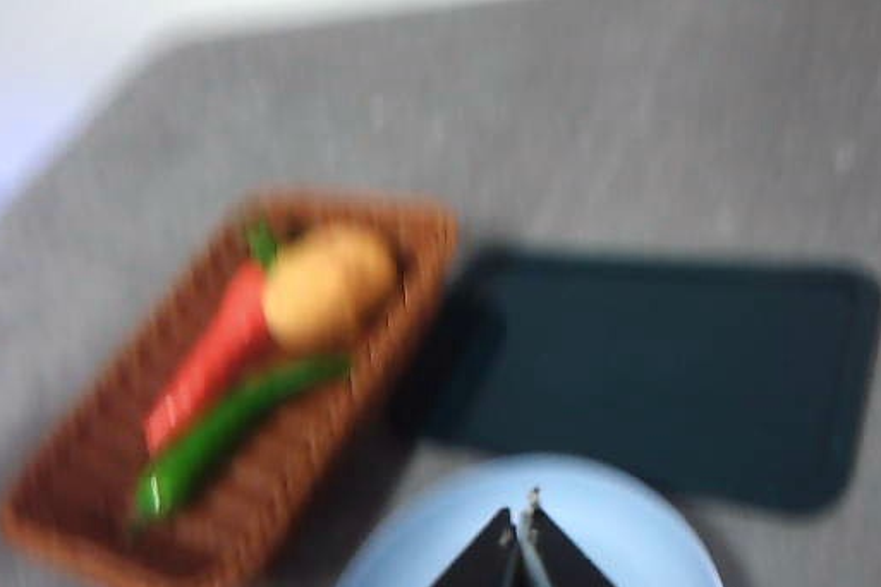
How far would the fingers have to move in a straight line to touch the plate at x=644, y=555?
I estimate 26.3 centimetres.

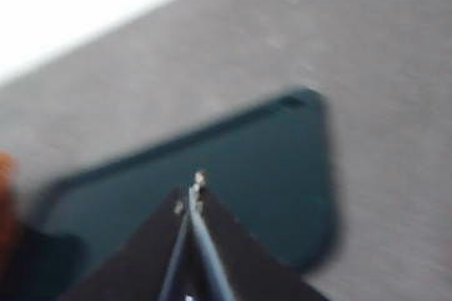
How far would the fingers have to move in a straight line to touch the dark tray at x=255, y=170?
I estimate 24.4 centimetres.

